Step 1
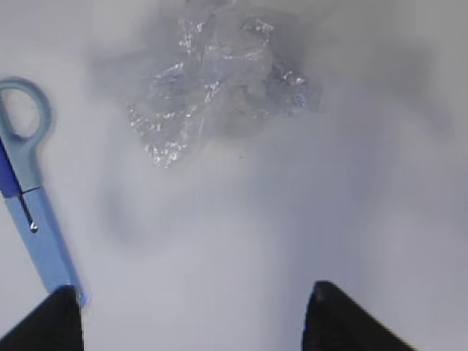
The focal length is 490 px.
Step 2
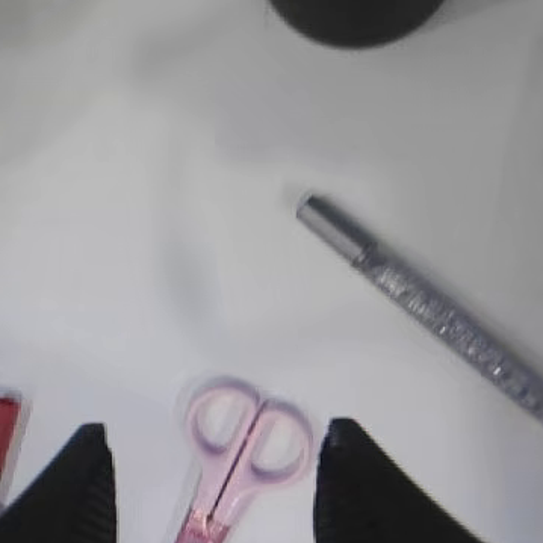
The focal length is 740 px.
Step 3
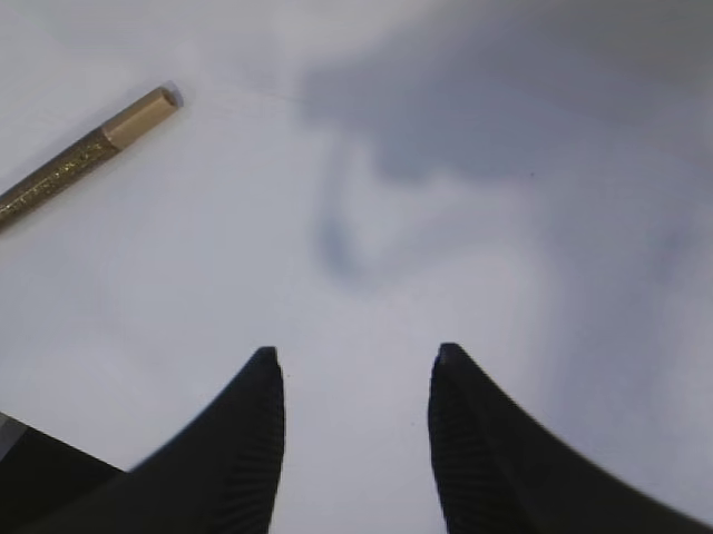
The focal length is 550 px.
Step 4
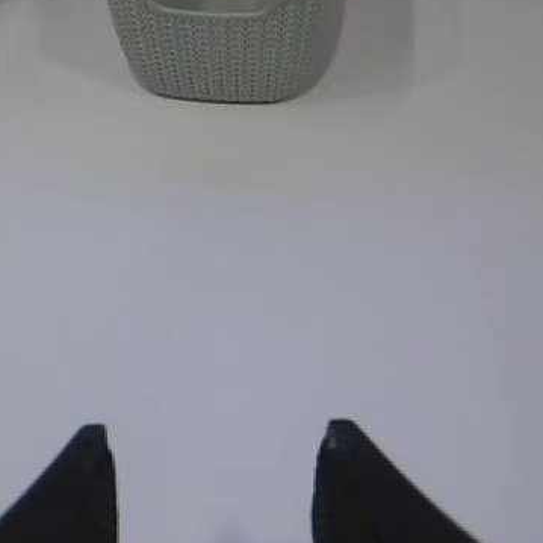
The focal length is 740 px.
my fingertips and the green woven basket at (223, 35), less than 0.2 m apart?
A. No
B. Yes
A

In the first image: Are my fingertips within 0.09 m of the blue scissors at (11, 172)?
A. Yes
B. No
B

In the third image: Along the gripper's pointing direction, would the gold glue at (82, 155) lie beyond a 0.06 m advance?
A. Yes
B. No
A

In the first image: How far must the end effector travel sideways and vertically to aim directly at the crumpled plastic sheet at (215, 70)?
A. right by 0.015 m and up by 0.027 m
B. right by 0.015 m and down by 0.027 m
A

